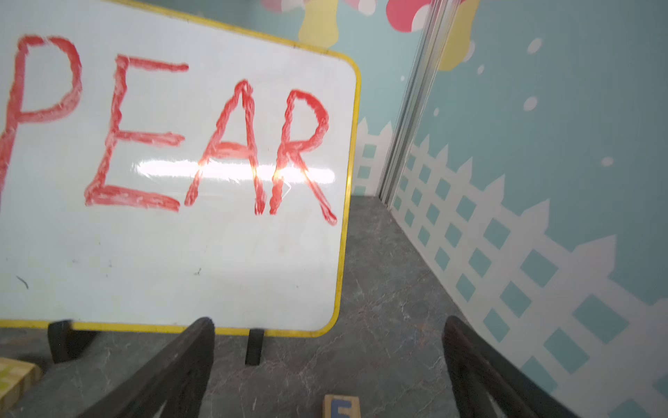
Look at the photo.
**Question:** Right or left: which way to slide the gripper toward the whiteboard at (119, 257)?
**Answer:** Left

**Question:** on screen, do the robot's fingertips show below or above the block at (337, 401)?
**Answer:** Above

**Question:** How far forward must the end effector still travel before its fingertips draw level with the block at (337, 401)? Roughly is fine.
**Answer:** 4 cm

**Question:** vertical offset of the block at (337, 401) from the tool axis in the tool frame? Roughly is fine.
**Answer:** Down 14 cm

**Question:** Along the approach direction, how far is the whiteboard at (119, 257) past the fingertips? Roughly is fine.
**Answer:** 11 cm

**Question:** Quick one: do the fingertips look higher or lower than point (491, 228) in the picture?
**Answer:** Lower

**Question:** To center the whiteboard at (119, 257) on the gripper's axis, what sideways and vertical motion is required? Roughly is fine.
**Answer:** Left 19 cm, down 5 cm

